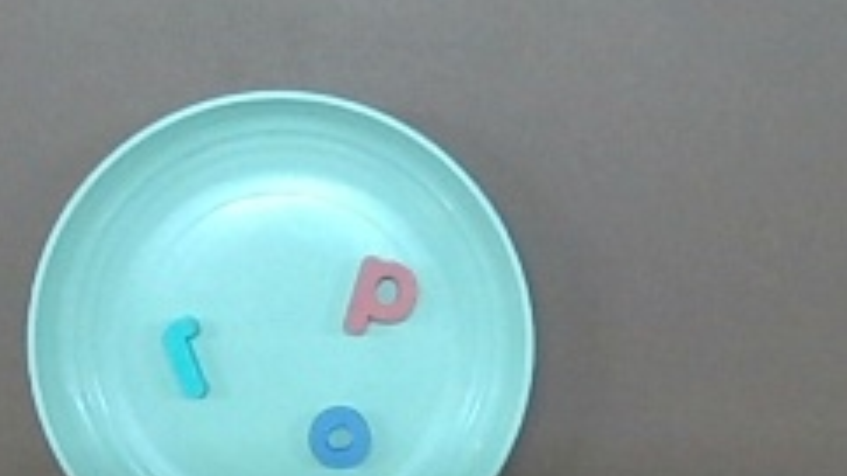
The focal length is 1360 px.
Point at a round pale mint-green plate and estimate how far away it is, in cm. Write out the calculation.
Position in the image: (232, 215)
Edges: (29, 343), (533, 343)
Apparent span = 533 - 29 = 504 px
Physical span: about 19.7 cm
Distance from the camera = focal length * physical span / apparent span = 1360 * 19.7 / 504 = 53.2 cm
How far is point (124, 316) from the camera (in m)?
0.546
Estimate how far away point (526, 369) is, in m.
0.527
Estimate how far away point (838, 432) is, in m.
0.557
